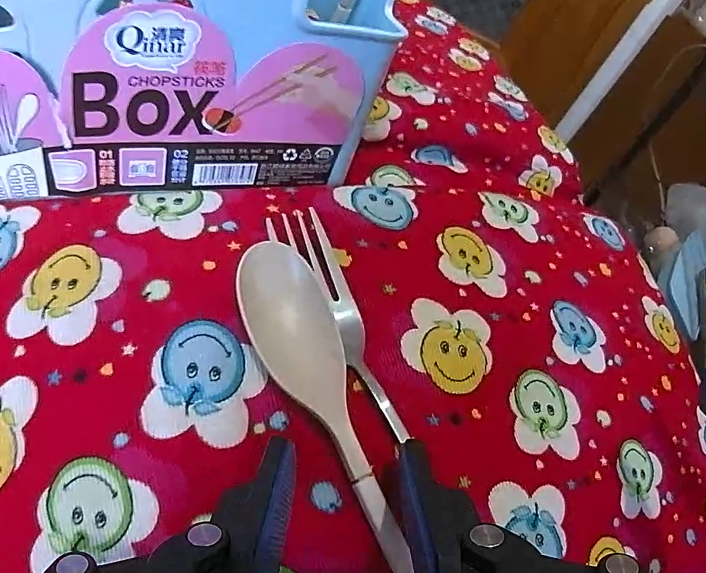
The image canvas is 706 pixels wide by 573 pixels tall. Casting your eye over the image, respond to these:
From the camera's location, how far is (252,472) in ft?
0.37

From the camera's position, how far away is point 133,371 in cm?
11.9

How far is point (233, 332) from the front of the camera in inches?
5.34

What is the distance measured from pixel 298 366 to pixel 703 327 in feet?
1.30

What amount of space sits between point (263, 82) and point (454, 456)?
0.14m

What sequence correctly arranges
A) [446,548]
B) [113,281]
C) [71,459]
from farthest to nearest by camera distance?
[113,281], [71,459], [446,548]

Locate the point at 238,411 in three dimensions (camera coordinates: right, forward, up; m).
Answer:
(-0.033, 0.122, -0.035)

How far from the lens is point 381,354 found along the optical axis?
0.492ft

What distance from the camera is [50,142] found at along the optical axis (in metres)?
0.13

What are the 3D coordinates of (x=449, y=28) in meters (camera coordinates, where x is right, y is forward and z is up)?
(0.098, 0.397, 0.267)

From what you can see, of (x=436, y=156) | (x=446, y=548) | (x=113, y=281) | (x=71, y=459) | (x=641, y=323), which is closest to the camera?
(x=446, y=548)

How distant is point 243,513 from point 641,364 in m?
0.21

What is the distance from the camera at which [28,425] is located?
9.9 centimetres

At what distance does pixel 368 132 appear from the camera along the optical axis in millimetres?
241

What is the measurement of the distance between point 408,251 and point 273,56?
92 mm

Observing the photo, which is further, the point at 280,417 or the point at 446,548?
the point at 280,417

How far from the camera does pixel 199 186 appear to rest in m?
0.17

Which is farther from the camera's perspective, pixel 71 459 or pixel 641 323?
pixel 641 323

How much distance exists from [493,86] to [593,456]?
0.972 feet

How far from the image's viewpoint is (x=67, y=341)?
0.12m

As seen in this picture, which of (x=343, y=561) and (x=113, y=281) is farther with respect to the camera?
(x=113, y=281)

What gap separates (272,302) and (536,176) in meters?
0.23

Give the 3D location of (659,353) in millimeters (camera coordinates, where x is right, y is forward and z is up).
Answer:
(171, 206, -32)
